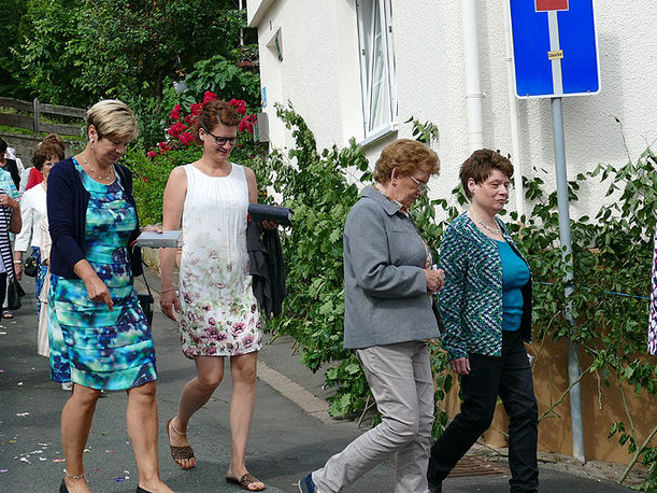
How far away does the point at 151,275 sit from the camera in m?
16.3

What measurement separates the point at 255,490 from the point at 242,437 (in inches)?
11.2

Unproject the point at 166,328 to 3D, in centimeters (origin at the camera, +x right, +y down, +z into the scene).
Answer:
(-174, 88, 1225)

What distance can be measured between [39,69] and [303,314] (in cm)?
3027

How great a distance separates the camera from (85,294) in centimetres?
542

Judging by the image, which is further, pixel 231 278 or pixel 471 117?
pixel 471 117

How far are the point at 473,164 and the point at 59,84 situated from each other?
116 ft

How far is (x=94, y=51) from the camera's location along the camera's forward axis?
26099 mm

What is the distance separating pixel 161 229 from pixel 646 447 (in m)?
3.27

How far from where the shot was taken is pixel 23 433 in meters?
7.44

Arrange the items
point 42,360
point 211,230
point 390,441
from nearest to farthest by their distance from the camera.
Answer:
1. point 390,441
2. point 211,230
3. point 42,360

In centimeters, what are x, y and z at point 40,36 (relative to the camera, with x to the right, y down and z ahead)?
(-921, -672, 3663)

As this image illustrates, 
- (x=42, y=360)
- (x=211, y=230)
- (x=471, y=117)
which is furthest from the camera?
(x=42, y=360)

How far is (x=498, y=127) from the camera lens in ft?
23.8

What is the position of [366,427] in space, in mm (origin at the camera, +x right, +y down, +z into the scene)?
(262, 1259, 7923)

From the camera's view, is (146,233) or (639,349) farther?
(639,349)

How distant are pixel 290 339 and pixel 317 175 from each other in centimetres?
331

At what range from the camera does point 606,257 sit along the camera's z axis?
22.7 ft

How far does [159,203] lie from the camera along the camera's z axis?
1720 centimetres

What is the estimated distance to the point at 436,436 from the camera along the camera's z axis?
7.22 metres

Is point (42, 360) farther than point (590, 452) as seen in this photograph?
Yes

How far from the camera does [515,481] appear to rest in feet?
18.1

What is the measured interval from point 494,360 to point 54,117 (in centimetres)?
3257
